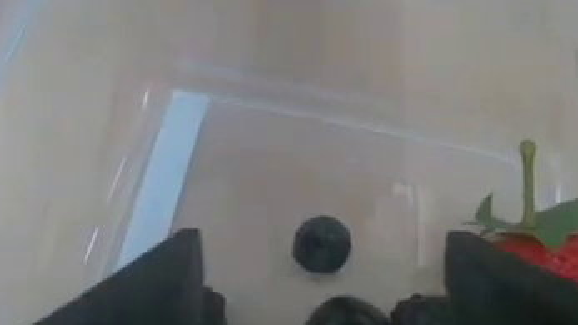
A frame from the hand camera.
The horizontal direction the tupperware must move in the image to reach the strawberry @ 550,239 is right.
Which way the tupperware moves to reach the dark berry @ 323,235, left or right in the image: right.
The vertical direction in the picture that takes the tupperware to the strawberry @ 550,239 is down.
The vertical direction in the picture that takes the dark berry to the tupperware is up.
